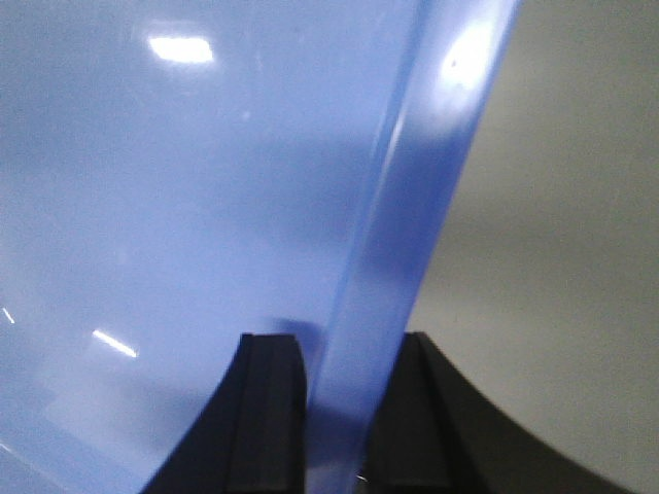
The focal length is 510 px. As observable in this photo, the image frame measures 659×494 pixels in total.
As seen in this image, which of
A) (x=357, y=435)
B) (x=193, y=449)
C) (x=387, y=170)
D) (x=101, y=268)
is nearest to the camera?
(x=193, y=449)

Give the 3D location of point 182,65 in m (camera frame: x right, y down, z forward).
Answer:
(-0.038, -0.043, 0.135)

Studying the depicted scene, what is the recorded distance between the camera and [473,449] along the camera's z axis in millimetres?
67

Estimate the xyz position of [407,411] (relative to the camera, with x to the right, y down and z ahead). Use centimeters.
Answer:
(1.3, 2.9, 8.3)

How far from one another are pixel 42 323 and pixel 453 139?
14.4 cm

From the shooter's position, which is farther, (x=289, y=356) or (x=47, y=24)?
(x=47, y=24)

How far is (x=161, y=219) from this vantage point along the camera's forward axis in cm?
14.9

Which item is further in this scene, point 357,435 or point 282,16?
point 282,16

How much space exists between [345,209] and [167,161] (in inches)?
2.06

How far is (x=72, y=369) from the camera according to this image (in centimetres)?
17.0

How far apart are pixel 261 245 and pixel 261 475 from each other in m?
0.079

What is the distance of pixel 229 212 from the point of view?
0.143 meters

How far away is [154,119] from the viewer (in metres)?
0.142

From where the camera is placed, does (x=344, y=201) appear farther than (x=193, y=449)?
Yes

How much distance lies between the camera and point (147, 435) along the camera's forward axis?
0.551 feet

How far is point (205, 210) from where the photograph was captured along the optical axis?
145mm

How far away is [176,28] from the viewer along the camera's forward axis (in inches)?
5.30

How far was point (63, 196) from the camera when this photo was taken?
0.157 metres

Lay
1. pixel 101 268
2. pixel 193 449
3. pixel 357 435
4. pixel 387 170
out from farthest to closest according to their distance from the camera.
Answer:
pixel 101 268
pixel 387 170
pixel 357 435
pixel 193 449

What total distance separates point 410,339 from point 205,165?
0.075 m

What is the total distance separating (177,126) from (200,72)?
0.016m

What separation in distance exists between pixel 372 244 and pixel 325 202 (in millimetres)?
23

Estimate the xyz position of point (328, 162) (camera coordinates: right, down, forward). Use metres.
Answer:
(0.000, -0.018, 0.134)
